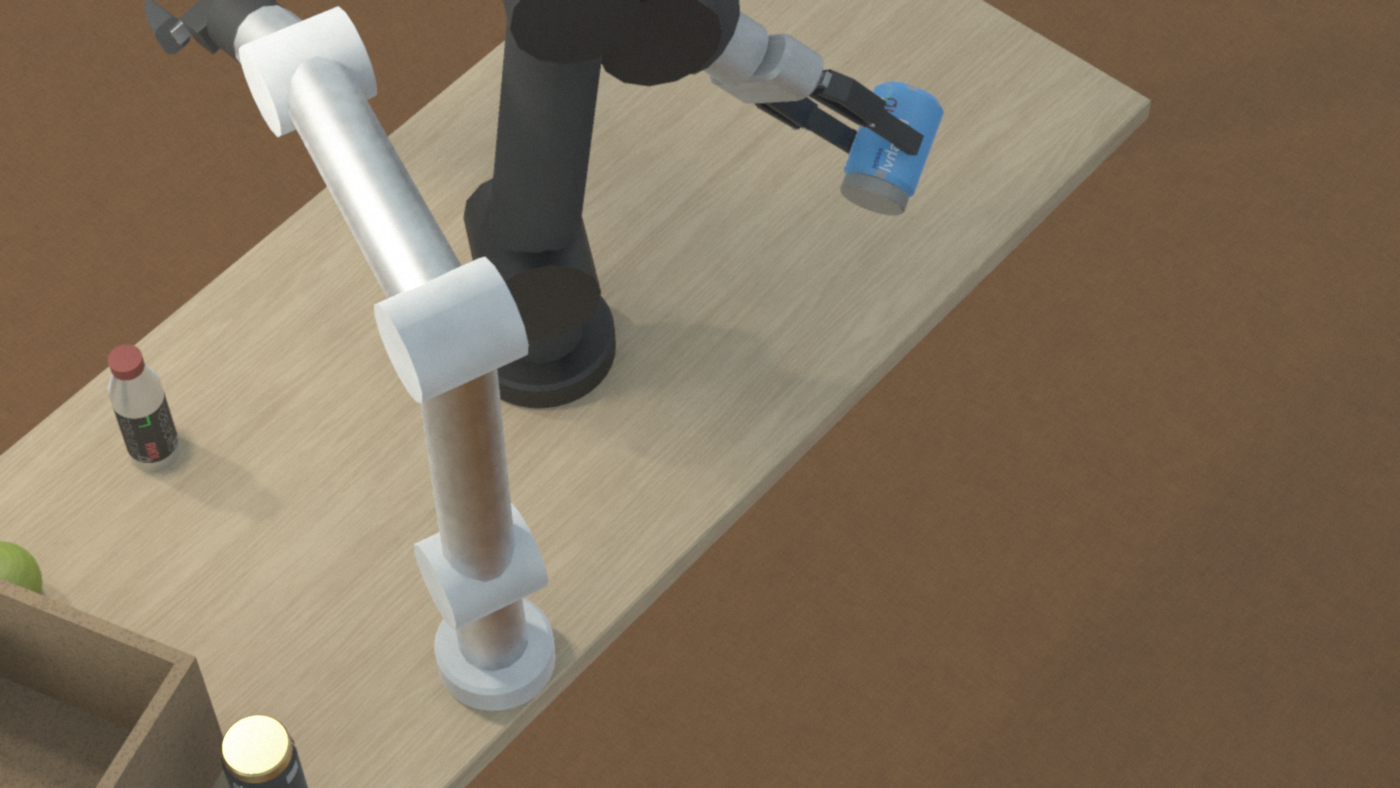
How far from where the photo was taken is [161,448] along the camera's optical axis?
2.51m

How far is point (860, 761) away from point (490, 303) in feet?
5.04

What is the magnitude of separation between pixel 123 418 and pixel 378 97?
63.26 inches

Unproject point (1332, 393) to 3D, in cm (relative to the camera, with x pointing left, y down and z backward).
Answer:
(-83.3, -0.1, -366.5)

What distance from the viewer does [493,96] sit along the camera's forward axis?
2.79m

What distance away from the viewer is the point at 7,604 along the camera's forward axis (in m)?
2.27

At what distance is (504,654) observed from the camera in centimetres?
234.5

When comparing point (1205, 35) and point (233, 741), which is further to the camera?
point (1205, 35)

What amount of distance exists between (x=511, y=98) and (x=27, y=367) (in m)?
1.65

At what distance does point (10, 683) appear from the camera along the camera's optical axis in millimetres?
2403

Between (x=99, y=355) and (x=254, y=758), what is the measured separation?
1.65 metres

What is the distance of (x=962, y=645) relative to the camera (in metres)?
3.46

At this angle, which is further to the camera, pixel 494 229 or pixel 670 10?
pixel 494 229

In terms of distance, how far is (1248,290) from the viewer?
3767 millimetres

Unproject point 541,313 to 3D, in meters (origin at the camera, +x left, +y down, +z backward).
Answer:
(0.140, -0.071, -2.461)

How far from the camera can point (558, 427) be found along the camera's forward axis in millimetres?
2549

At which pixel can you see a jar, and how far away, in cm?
(261, 755), 220.9 cm

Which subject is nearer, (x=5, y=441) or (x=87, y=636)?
(x=87, y=636)
